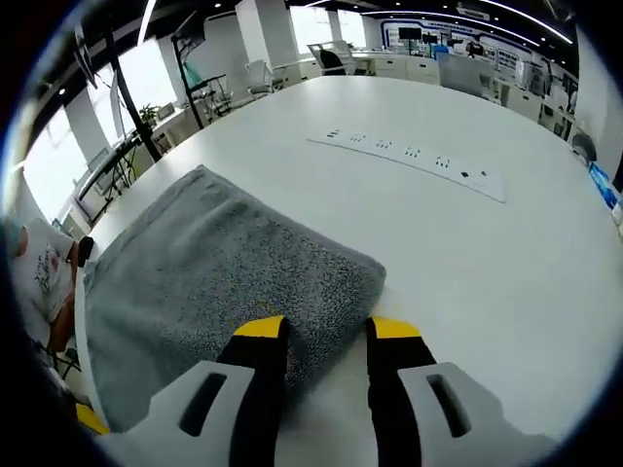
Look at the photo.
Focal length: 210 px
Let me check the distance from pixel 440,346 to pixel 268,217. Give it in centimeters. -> 17.4
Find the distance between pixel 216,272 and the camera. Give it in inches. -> 6.2
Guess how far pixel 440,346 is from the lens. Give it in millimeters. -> 100
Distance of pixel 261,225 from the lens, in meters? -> 0.181
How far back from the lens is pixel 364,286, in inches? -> 4.8
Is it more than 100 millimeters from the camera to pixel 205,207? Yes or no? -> yes
